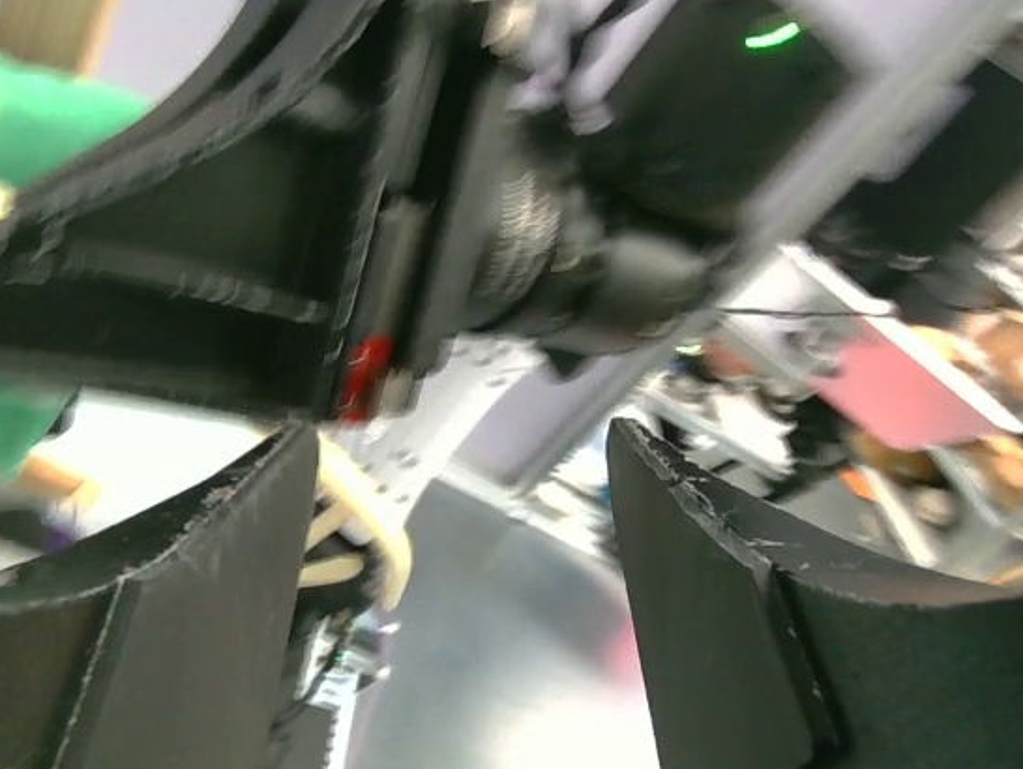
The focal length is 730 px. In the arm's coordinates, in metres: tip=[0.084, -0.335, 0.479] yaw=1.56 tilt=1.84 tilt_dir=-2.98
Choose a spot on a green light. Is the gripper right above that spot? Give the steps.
Green light: pixel (787, 30)
Going straight down, the gripper lands: below the image
Gap right in the image ≈ 0.035 m
Gap up in the image ≈ 0.076 m
Image right, in the arm's axes = (cos(yaw), sin(yaw)) = (cos(1.56), sin(1.56)) = (0.011, 1.000)
Image up, in the arm's axes = (-sin(yaw), cos(yaw)) = (-1.000, 0.011)
Move = gap right · image right + gap up · image up = 0.035 · (0.011, 1.000) + 0.076 · (-1.000, 0.011) = (-0.076, 0.036) m
New position = tip + move = (0.084, -0.335) + (-0.076, 0.036) = (0.008, -0.299) m
Distance to move = √((-0.076)² + 0.036²) = 0.084 m
Lined up (within 0.02 m)? 0.084 ≥ 0.02, so no
